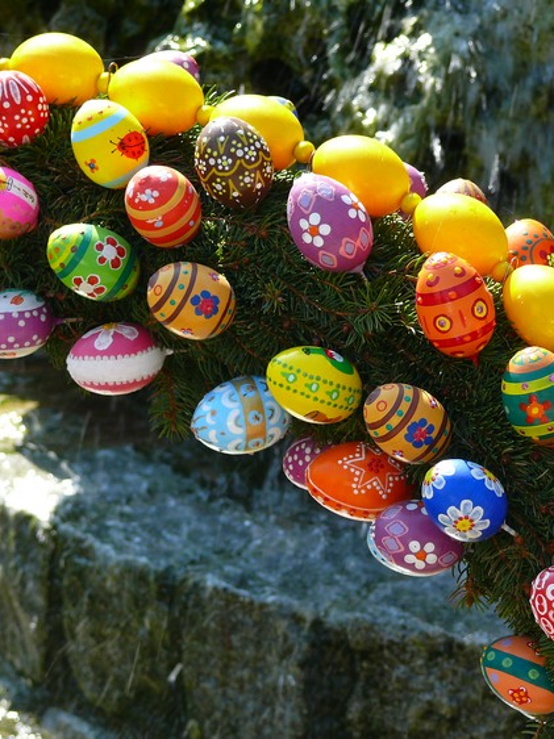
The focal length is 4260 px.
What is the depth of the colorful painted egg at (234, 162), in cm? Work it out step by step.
Opposite edges: (233, 117), (233, 208)
True span ≈ 5.4 cm
Apparent span = 208 − 117 = 91 px
Depth = focal length × true span ÷ apparent span = 4260 × 5.4 ÷ 91 = 252.8 cm
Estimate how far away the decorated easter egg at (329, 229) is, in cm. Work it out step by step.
Opposite edges: (328, 177), (328, 271)
True span ≈ 5.4 cm
Apparent span = 271 − 177 = 94 px
Depth = focal length × true span ÷ apparent span = 4260 × 5.4 ÷ 94 = 244.7 cm
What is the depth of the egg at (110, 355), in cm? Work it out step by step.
Opposite edges: (66, 359), (165, 359)
True span ≈ 5.9 cm
Apparent span = 165 − 66 = 99 px
Depth = focal length × true span ÷ apparent span = 4260 × 5.9 ÷ 99 = 253.9 cm
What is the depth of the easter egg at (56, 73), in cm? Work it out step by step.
Opposite edges: (7, 67), (104, 67)
True span ≈ 5.9 cm
Apparent span = 104 − 7 = 97 px
Depth = focal length × true span ÷ apparent span = 4260 × 5.9 ÷ 97 = 259.1 cm
